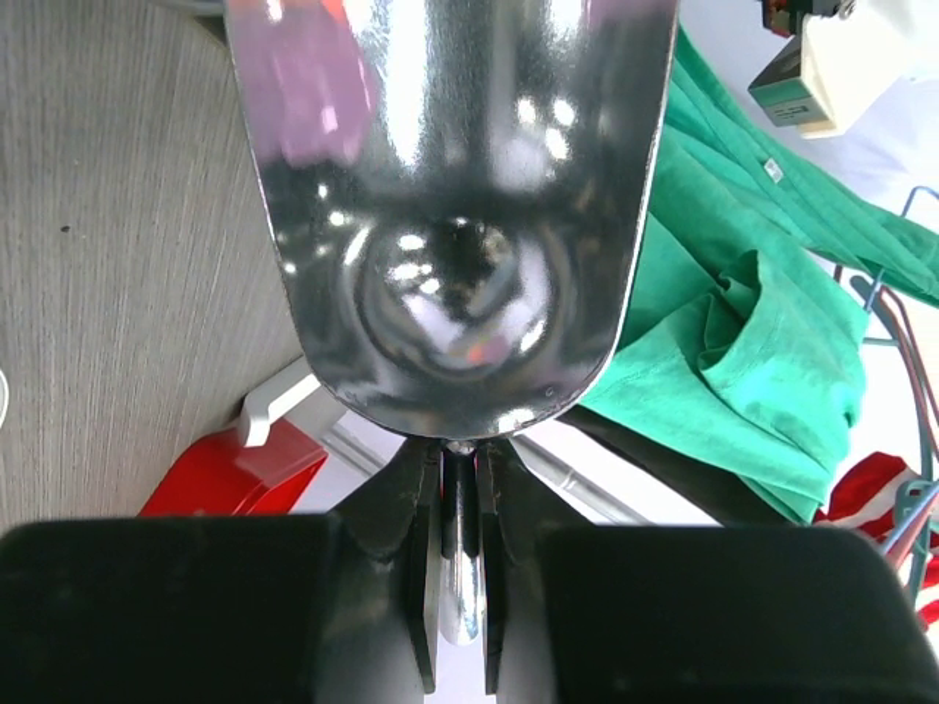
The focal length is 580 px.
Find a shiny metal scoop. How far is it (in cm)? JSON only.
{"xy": [455, 150], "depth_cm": 8.1}
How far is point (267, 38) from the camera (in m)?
0.077
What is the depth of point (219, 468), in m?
0.386
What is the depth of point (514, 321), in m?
0.095
